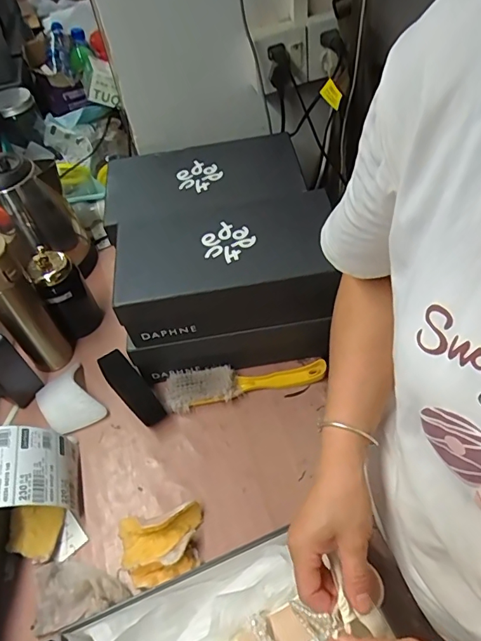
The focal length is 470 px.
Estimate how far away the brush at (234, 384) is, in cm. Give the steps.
Opposite edges: (163, 394), (325, 374)
Physical size across the view ≈ 24.1 cm
Size in the image = √((325 − 163)² + (394 − 374)²) = 163 px
Distance = focal length × physical size / size in the image = 470 × 24.1 / 163 = 69.5 cm
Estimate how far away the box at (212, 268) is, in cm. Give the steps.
Opposite edges: (113, 310), (338, 273)
Physical size across the view ≈ 31.5 cm
Size in the image = √((338 − 113)² + (310 − 273)²) = 228 px
Distance = focal length × physical size / size in the image = 470 × 31.5 / 228 = 64.9 cm
